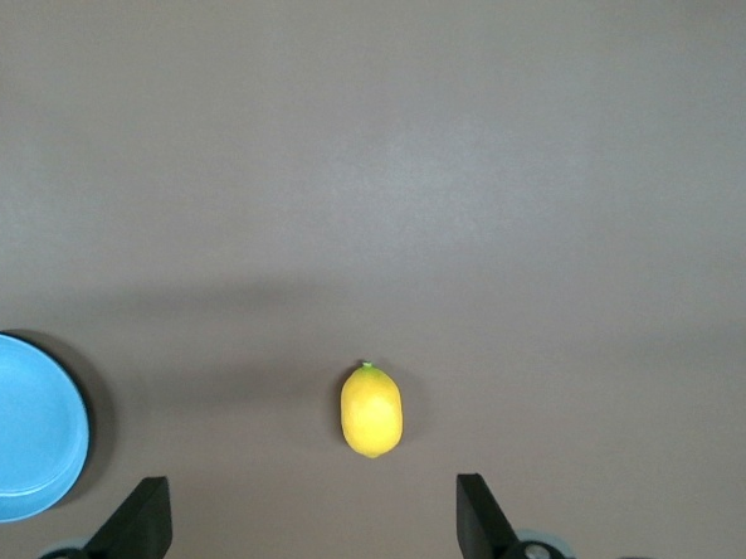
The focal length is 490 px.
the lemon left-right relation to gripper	right
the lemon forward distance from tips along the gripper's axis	286 mm
